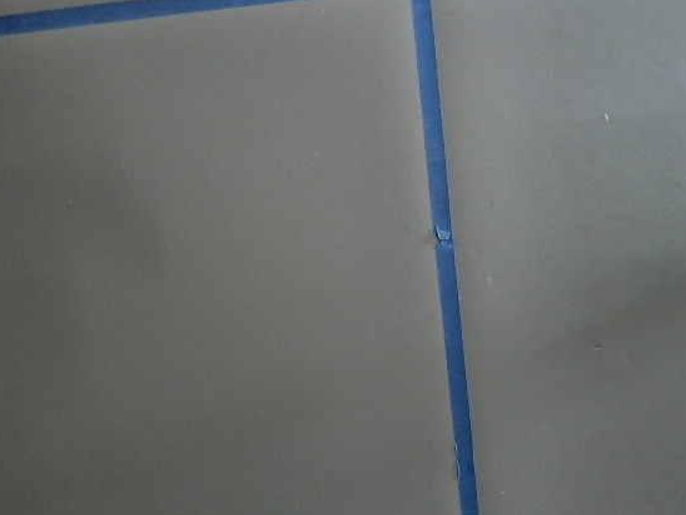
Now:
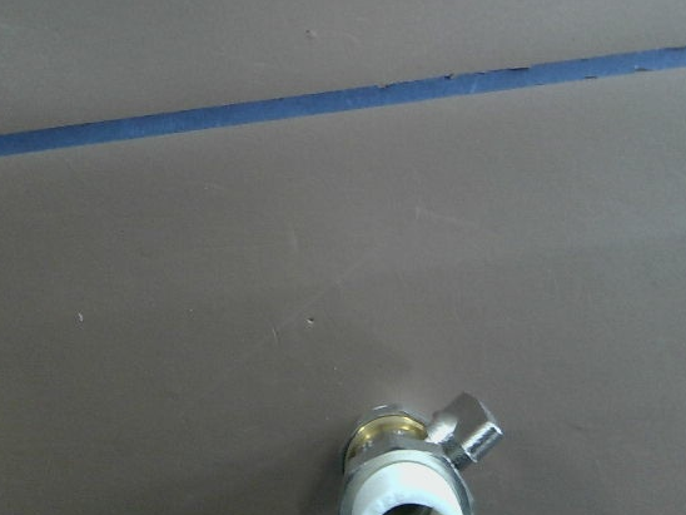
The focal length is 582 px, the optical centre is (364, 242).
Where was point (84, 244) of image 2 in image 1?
[611, 54]
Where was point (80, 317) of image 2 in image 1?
[605, 117]
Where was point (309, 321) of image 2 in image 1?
out of view
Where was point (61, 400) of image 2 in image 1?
[587, 185]
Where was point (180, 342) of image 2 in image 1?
out of view
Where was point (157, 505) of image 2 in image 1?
[660, 271]
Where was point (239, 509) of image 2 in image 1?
out of view
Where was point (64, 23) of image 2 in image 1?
out of view
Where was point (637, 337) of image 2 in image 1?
out of view
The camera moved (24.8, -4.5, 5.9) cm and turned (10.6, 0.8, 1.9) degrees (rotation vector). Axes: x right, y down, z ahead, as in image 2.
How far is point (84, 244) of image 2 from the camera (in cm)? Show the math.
Match in image 1: (611, 54)
Lens distortion: small
With the camera's turn undone = (611, 54) rotated by (-10.6, -0.8, -1.9) degrees = (587, 161)
Disparity in x = 587 - 84 = 503 px
Pixels from centre = 587 - 364 = 223 px
Depth = (focal length · move right - pixels from centre · move ahead) / disparity = (582 · 24.8 - 223 · 5.9) / 503 = (14433.6 - 1315.7) / 503 = 13117.9 / 503 = 26.1 cm
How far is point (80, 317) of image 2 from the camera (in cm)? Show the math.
Match in image 1: (605, 117)
Lens distortion: small
With the camera's turn undone = (605, 117) rotated by (-10.6, -0.8, -1.9) degrees = (588, 219)
Disparity in x = 588 - 80 = 508 px
Pixels from centre = 588 - 364 = 224 px
Depth = (focal length · move right - pixels from centre · move ahead) / disparity = (582 · 24.8 - 224 · 5.9) / 508 = (14433.6 - 1321.6) / 508 = 13112 / 508 = 25.8 cm
